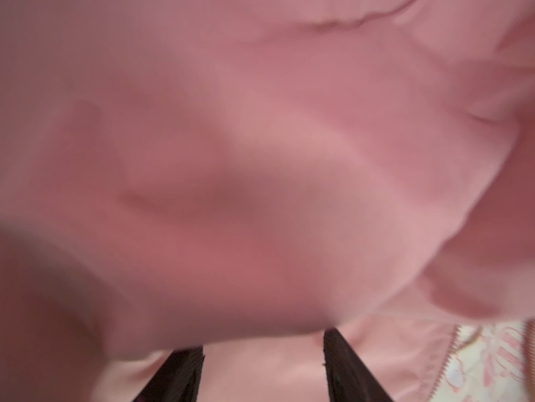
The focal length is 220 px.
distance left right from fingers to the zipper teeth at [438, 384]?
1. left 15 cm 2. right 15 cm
2. right 15 cm

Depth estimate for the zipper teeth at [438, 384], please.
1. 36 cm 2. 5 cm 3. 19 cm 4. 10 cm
3. 19 cm

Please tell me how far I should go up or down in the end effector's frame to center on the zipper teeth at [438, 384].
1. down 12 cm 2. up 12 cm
1. down 12 cm

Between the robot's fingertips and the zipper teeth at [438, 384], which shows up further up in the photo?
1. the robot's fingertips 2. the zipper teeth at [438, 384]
1. the robot's fingertips

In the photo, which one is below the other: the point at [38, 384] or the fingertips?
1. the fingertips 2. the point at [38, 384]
2. the point at [38, 384]

